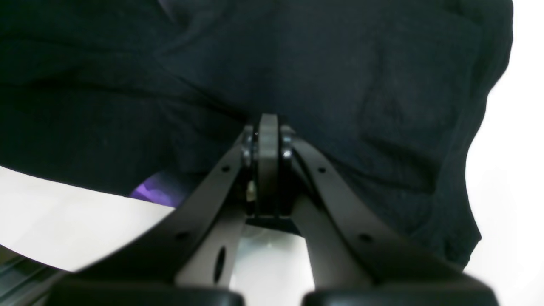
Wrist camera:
What's the z-distance of point [120, 278] from the camera?
A. 4.5 cm
B. 2.2 cm
C. 9.4 cm
D. 1.0 cm
Answer: A
Of the two, point [264, 157] and point [363, 219], which is closest to the camera?
A. point [264, 157]
B. point [363, 219]
Answer: B
Tell me the distance from the camera to point [341, 225].
A. 11.6 cm
B. 22.2 cm
C. 6.1 cm
D. 42.4 cm
Answer: C
Under 20 cm from the camera, point [219, 193]?
A. No
B. Yes
Answer: B
What's the distance from my viewpoint to point [206, 187]?
A. 7.7 cm
B. 4.9 cm
Answer: A
What is the true 3D distance from point [120, 278] to point [264, 157]?
A. 3.8 cm
B. 6.1 cm
C. 9.6 cm
D. 15.3 cm
Answer: B
